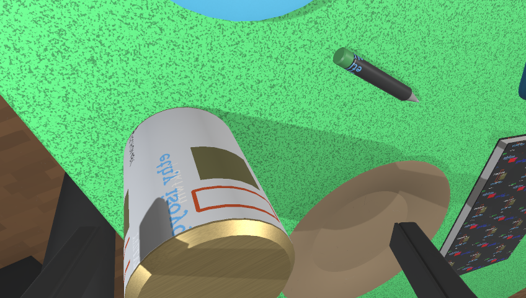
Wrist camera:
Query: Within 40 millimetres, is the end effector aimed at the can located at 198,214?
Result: Yes
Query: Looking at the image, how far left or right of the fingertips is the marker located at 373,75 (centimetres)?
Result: 8.8 centimetres right
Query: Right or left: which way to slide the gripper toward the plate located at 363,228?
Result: Right
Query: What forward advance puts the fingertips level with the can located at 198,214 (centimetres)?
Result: About 1.2 centimetres
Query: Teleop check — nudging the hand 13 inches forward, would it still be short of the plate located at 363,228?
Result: No
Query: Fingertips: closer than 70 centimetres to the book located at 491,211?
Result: Yes
